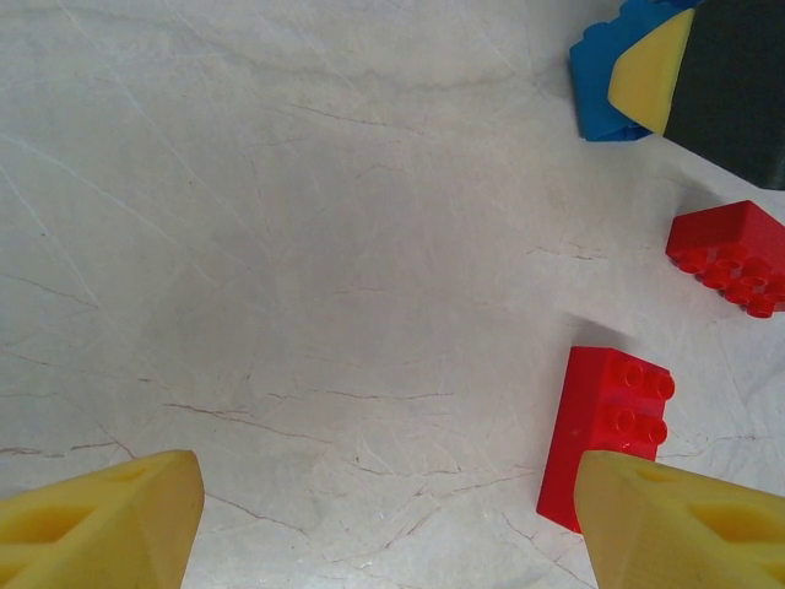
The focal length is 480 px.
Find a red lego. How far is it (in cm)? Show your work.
Location: (615, 395)
Edge pixels: (554, 431), (655, 453)
Size in pixels = √((655 − 554)² + (453 − 431)²) = 103 px
Real size ≈ 3.6 cm
Distance = focal length × real size / size in pixels = 480 × 3.6 / 103 = 16.8 cm
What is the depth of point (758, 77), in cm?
12.9
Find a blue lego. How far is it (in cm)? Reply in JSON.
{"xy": [606, 39], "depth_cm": 18.1}
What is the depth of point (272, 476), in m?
0.14
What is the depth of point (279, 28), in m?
0.15
